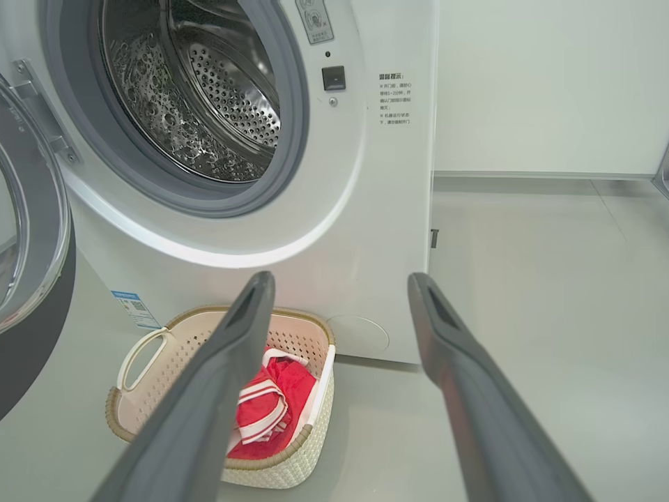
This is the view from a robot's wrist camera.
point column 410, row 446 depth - 451 millimeters
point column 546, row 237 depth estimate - 786 millimeters
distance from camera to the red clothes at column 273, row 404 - 422 millimeters
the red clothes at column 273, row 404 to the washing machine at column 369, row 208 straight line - 274 millimeters
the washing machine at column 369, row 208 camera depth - 383 millimeters
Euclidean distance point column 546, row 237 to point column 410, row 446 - 589 millimeters
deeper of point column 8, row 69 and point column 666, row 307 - point column 666, row 307
